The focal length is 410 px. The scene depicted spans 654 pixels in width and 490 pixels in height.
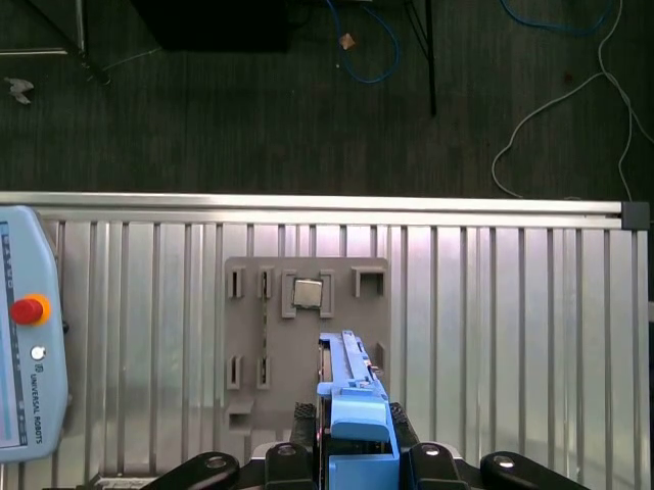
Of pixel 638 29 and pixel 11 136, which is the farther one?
pixel 638 29

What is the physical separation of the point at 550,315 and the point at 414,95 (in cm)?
104.1

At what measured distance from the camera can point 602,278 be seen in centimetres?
53.9

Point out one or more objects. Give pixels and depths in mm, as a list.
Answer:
- grey fixture tray (246, 338): 504 mm
- disk (346, 373): 167 mm

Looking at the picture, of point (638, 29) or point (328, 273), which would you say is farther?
point (638, 29)

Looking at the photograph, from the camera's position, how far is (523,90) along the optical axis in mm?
1394

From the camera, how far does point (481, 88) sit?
4.551 feet

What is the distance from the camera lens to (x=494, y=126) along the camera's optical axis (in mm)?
1384

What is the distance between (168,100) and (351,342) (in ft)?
4.468

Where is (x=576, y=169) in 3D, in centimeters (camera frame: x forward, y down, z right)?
(139.3, -27.8, 86.9)

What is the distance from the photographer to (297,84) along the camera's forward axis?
1357 millimetres

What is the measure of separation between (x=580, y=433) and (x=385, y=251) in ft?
1.172

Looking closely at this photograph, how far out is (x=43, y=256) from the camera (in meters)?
0.464

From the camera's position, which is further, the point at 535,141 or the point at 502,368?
the point at 535,141

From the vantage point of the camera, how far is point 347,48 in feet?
4.492

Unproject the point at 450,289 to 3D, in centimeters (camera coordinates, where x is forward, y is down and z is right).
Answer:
(52.9, 5.2, 16.1)

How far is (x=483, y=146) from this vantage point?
138.0cm

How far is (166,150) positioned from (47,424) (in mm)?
1040
